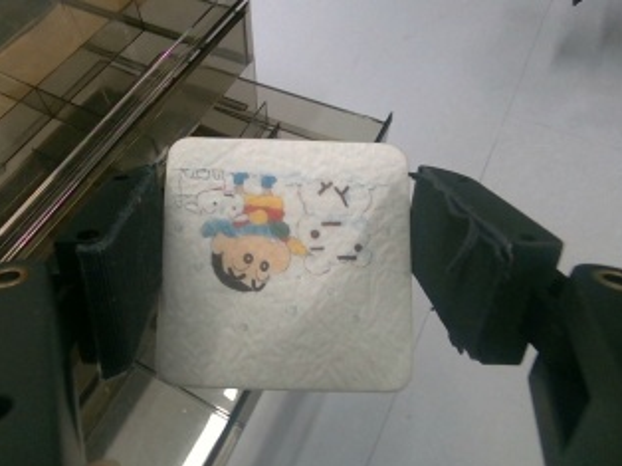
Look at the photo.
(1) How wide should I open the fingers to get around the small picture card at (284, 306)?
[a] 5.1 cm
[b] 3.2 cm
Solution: [a] 5.1 cm
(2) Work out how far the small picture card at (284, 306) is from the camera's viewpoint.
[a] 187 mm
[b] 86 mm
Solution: [b] 86 mm
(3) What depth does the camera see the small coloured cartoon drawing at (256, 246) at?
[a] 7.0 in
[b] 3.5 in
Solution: [b] 3.5 in
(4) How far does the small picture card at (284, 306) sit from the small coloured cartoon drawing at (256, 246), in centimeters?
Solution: 1.3 cm.
